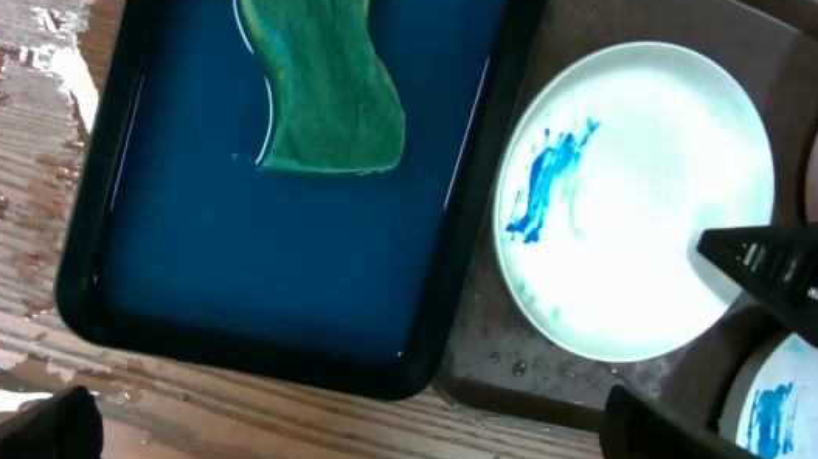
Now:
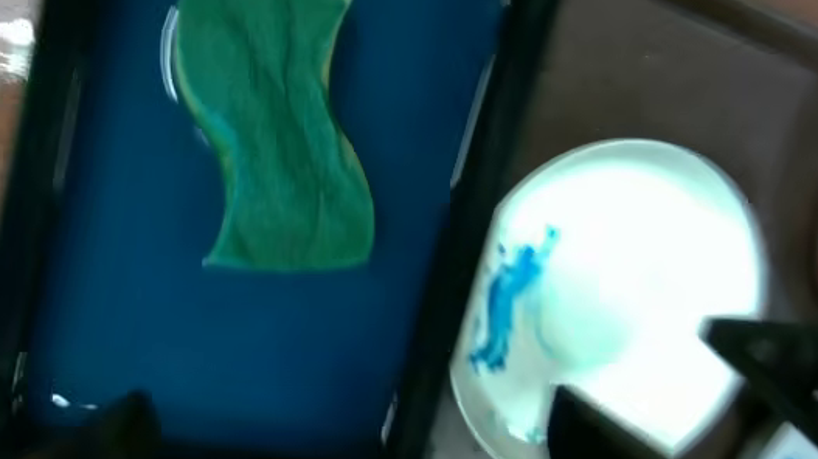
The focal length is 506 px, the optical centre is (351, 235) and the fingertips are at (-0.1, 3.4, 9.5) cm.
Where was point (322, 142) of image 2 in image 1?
[363, 60]
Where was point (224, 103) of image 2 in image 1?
[282, 23]
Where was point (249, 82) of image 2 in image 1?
[304, 7]
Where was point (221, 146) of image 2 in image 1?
[277, 63]
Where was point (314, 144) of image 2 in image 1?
[355, 63]
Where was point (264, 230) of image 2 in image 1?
[313, 135]
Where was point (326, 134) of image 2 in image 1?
[367, 53]
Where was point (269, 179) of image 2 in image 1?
[318, 90]
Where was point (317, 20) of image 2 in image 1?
out of view
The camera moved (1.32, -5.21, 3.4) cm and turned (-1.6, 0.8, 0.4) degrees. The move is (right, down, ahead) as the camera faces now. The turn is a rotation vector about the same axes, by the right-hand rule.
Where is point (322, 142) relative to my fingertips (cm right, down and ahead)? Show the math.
In image 1: (363, 60)
Lens distortion: small
Corrected for the turn = (363, 60) rotated by (1.6, -0.8, -0.4) degrees = (355, 44)
Shift in y = 44 − 142 = -98 px
Pixels from centre = 44 − 235 = -191 px
Depth = (focal length × move down − pixels from centre × move ahead) ÷ shift = (506 × (-5.21) − (-191) × 3.4) ÷ (-98) = (-2636.26 − (-649.4)) ÷ (-98) = -1986.86 ÷ (-98) = 20.3 cm
Right of the camera = (x − centre x) × depth ÷ focal length = (322 − 351) × 20.3 ÷ 506 = -1.2 cm
Down from the camera = (y − centre y) × depth ÷ focal length = (142 − 235) × 20.3 ÷ 506 = -3.7 cm
From the fingertips = (right, down, depth) − fingertips = (-1.2, -3.7, 20.3) − (-0.1, 3.4, 9.5) = (-1.1, -7.1, 10.8) cm
Would the fingertips close on that exact spot? no
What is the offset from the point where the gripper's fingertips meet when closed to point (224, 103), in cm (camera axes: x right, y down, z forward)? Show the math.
In image 1: (282, 23)
Lens distortion: small
Corrected for the turn = (282, 23) rotated by (1.6, -0.8, -0.4) degrees = (272, 6)
Shift in y = 6 − 103 = -97 px
Pixels from centre = 6 − 235 = -229 px
Depth = (focal length × move down − pixels from centre × move ahead) ÷ shift = (506 × (-5.21) − (-229) × 3.4) ÷ (-97) = (-2636.26 − (-778.6)) ÷ (-97) = -1857.66 ÷ (-97) = 19.2 cm
Right of the camera = (x − centre x) × depth ÷ focal length = (224 − 351) × 19.2 ÷ 506 = -4.8 cm
Down from the camera = (y − centre y) × depth ÷ focal length = (103 − 235) × 19.2 ÷ 506 = -5.0 cm
From the fingertips = (right, down, depth) − fingertips = (-4.8, -5.0, 19.2) − (-0.1, 3.4, 9.5) = (-4.7, -8.4, 9.7) cm
Would the fingertips close on that exact spot? no
